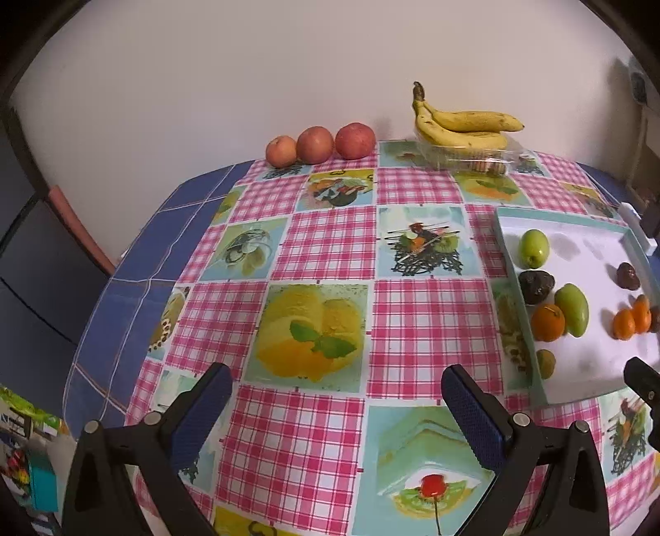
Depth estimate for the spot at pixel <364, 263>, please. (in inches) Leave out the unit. 11.1
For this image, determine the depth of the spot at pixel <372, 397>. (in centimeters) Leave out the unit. 19.5
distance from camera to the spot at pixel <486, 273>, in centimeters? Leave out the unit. 23.9
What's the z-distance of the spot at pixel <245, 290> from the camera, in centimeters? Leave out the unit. 29.3
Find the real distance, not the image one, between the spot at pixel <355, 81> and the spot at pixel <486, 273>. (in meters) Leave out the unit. 0.442
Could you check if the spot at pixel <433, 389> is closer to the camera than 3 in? no
